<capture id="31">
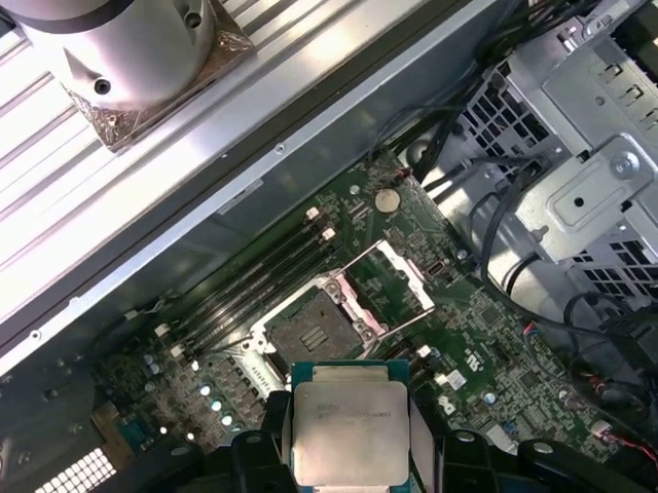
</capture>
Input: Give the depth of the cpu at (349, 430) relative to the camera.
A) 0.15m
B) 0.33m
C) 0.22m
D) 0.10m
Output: A)
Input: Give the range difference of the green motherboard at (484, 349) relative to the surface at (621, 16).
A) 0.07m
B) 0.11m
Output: B)
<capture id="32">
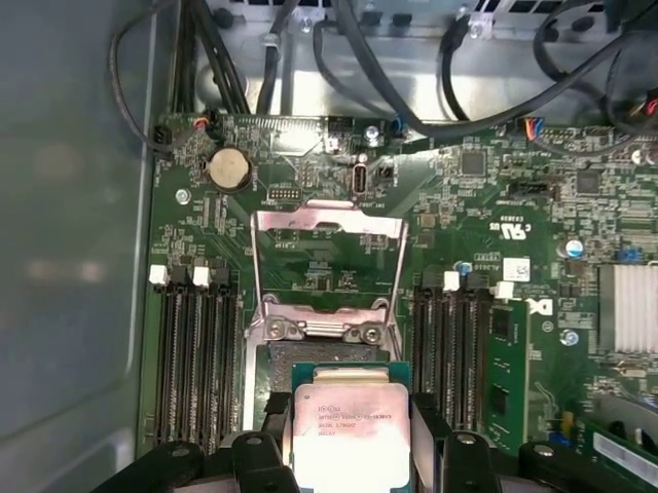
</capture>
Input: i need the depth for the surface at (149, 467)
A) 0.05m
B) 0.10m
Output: B)
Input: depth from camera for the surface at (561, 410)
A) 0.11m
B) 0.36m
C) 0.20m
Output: C)
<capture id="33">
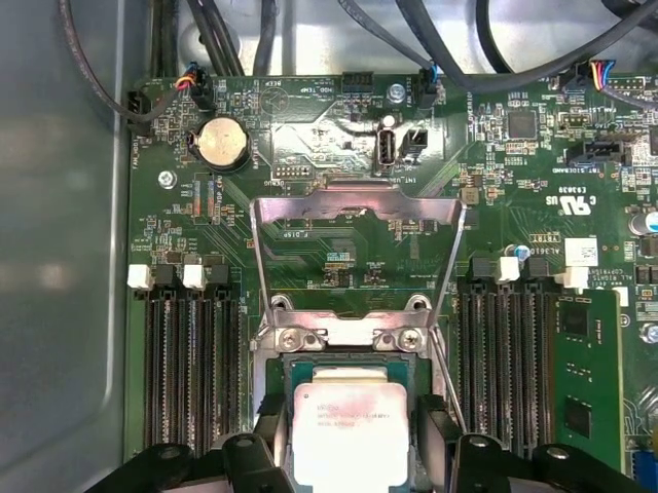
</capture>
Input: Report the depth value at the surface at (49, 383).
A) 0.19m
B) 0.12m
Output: B)
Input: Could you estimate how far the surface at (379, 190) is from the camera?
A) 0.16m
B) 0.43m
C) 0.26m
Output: A)
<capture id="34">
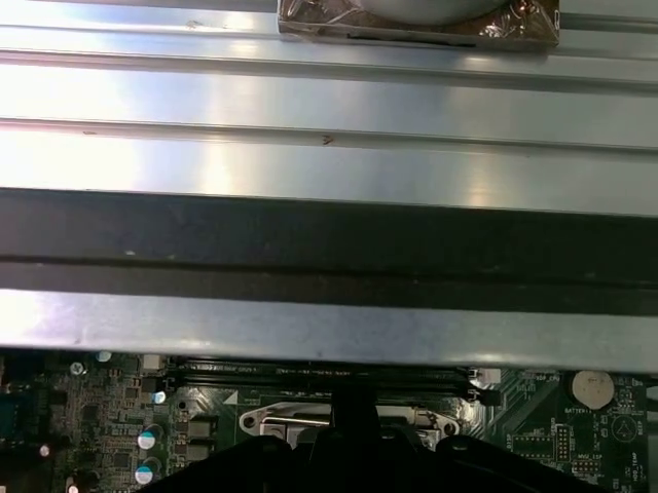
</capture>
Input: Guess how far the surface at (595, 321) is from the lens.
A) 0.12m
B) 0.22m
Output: A)
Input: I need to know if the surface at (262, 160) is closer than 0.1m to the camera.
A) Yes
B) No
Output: B)
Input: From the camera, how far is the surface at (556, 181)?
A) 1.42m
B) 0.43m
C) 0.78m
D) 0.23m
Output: D)
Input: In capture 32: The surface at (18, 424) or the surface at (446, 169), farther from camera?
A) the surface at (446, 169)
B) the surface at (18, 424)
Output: A)
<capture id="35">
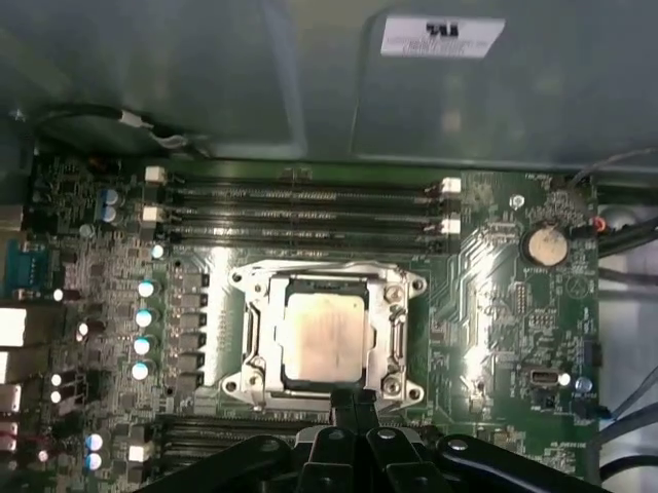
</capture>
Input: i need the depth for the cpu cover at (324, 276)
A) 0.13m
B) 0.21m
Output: B)
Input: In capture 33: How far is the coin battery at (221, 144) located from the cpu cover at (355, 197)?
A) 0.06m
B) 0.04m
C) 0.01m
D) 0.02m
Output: A)
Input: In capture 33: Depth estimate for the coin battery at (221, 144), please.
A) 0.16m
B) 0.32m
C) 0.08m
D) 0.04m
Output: A)
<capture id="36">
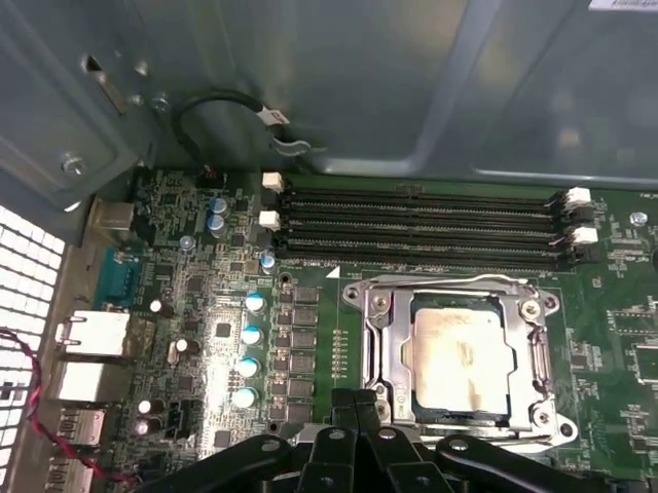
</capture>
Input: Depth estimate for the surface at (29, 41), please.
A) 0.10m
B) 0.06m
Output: A)
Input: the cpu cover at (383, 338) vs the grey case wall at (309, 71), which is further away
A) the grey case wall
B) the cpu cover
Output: B)
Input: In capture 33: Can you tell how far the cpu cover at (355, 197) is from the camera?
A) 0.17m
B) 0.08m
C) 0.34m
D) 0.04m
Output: A)
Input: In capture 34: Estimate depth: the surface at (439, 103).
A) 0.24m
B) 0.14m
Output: A)
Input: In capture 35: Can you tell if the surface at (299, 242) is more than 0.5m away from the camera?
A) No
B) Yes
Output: A)
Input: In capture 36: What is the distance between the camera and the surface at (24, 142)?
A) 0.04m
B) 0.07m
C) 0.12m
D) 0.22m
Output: C)
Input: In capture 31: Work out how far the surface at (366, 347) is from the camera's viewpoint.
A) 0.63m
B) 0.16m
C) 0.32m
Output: C)
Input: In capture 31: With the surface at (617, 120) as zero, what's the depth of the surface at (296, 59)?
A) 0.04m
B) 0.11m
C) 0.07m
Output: B)
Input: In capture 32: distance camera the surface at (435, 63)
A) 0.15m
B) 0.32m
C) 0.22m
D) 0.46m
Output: C)
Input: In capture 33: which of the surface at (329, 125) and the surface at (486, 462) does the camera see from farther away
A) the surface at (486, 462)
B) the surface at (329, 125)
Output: B)
